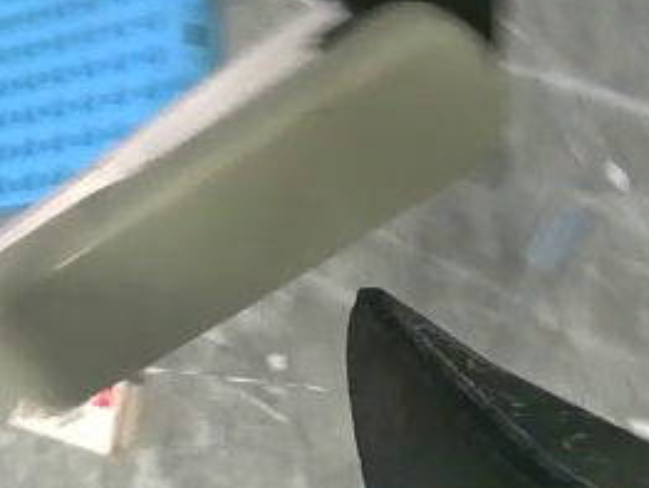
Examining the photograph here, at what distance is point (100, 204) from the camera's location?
0.541 ft

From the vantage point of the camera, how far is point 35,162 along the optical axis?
1.381 feet

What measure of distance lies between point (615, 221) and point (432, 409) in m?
0.26

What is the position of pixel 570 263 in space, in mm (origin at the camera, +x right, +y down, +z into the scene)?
(85, 6, 360)

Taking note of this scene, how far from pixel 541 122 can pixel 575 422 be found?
0.927 ft

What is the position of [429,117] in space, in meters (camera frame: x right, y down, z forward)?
(0.017, -0.021, 0.163)

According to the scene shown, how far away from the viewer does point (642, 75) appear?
0.36 metres

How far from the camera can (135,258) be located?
162 millimetres

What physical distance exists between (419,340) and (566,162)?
257mm

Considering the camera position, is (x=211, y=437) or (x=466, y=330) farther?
(x=211, y=437)

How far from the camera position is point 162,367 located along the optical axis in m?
0.41

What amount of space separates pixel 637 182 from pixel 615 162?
1.0 centimetres

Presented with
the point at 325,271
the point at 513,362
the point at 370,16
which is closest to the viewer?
the point at 370,16

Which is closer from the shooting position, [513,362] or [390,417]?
[390,417]

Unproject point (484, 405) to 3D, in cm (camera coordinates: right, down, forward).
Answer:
(1.6, 1.6, 10.3)

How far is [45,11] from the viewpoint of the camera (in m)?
0.43

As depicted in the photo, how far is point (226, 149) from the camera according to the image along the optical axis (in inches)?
6.24

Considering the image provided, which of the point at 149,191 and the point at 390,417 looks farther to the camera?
the point at 149,191

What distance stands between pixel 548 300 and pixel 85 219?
23.1 centimetres

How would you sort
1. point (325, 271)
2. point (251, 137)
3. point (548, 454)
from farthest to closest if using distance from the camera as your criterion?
point (325, 271), point (251, 137), point (548, 454)

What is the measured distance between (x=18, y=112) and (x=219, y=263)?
295mm

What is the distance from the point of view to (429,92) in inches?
6.36

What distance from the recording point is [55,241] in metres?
0.16
